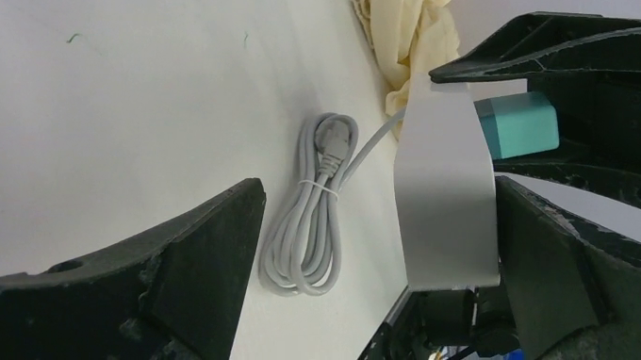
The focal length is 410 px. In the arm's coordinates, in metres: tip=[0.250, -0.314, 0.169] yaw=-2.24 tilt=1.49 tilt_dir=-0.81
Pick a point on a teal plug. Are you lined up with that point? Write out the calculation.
Teal plug: at (517, 115)
Where the gripper would land, going straight down: (376, 186)
Gap right in the image ≈ 0.080 m
Gap up in the image ≈ 0.061 m
Image right, in the arm's axes = (cos(yaw), sin(yaw)) = (cos(-2.24), sin(-2.24)) = (-0.620, -0.784)
Image up, in the arm's axes = (-sin(yaw), cos(yaw)) = (0.784, -0.620)
Move = gap right × image right + gap up × image up = 0.080 × (-0.620, -0.784) + 0.061 × (0.784, -0.620) = (-0.002, -0.101) m
Target = tip + move = (0.250, -0.314) + (-0.002, -0.101) = (0.248, -0.415) m
Length of the move = √((-0.002)² + (-0.101)²) = 0.101 m
Lined up (within 0.02 m)? 0.101 ≥ 0.02, so no
